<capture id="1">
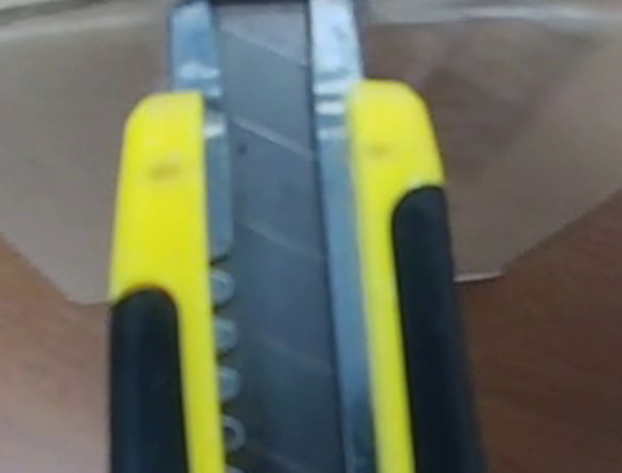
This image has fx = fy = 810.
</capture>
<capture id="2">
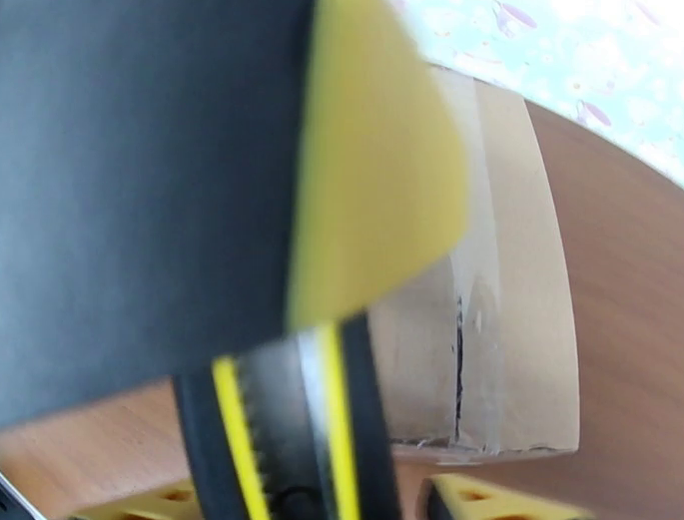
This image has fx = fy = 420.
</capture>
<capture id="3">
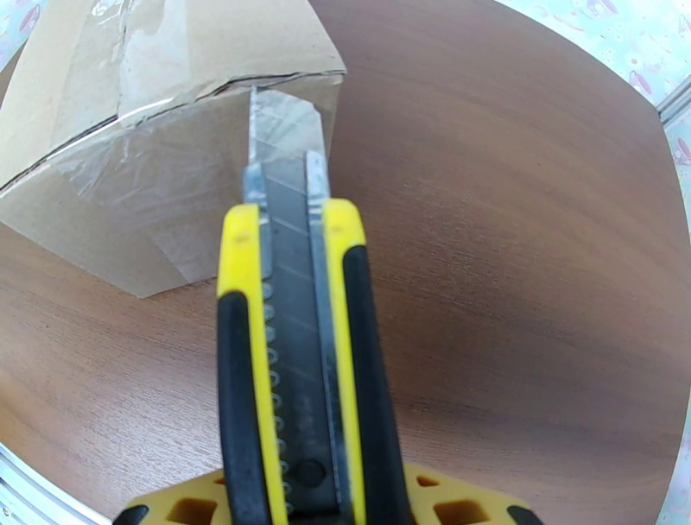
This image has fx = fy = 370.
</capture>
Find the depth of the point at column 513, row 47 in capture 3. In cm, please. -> 31.9
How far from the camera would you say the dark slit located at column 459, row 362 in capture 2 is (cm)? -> 17.0
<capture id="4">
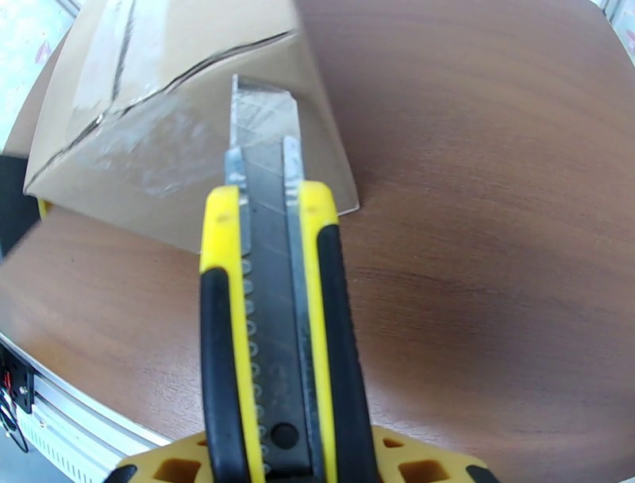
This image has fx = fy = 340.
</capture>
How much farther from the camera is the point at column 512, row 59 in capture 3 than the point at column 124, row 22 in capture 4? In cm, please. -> 20.8
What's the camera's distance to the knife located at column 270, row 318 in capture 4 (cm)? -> 6.8
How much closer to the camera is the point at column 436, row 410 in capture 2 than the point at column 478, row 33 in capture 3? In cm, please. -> 15.7
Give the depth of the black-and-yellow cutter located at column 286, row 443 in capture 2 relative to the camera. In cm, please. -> 5.8
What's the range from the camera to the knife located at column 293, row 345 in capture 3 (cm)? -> 7.0
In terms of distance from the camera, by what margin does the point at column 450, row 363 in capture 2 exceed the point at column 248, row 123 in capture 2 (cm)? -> 14.2
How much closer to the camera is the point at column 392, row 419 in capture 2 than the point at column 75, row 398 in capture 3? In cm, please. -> 5.0
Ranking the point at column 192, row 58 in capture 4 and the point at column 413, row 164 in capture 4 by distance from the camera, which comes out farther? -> point at column 413, row 164 in capture 4
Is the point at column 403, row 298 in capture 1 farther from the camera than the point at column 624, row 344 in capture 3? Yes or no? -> no
